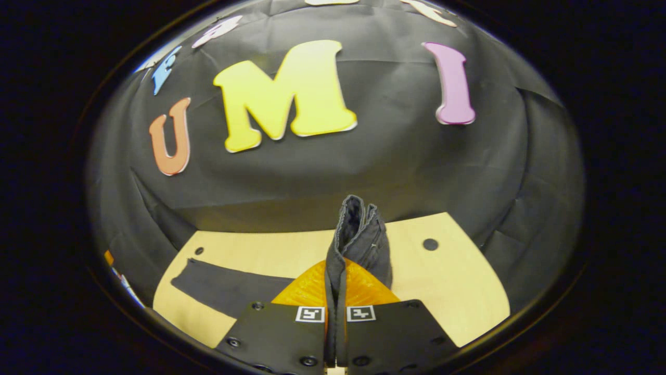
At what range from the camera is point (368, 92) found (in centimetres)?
23.9

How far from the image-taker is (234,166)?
0.311 metres

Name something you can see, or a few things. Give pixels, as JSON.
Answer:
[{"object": "table", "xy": [458, 281]}, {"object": "jeans", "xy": [358, 235]}]

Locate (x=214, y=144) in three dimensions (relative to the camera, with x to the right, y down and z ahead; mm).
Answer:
(-270, -121, 292)

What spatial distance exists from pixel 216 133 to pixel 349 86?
0.298 metres

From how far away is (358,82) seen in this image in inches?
9.02

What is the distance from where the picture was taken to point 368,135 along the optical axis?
0.274m

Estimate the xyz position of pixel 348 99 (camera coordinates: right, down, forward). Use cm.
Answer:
(2.6, -18.1, 24.6)

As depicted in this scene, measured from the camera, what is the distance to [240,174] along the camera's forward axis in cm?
31.9

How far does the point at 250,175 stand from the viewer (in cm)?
31.8

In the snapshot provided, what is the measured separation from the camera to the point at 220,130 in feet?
0.911

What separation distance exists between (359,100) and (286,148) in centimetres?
16.5

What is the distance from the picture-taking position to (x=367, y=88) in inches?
9.24
